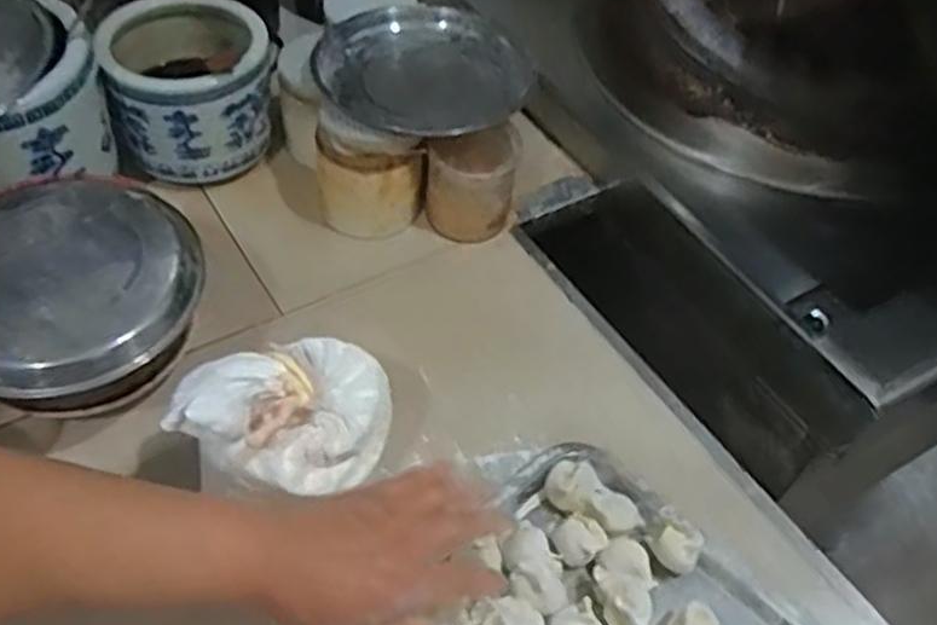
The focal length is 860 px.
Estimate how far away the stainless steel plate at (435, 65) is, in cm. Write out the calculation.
Edges: (319, 92), (521, 52)
True size ≈ 19.3 cm
Apparent size = √((521 − 319)² + (92 − 52)²) = 206 px
Distance from the camera = focal length × true size / apparent size = 860 × 19.3 / 206 = 80.6 cm
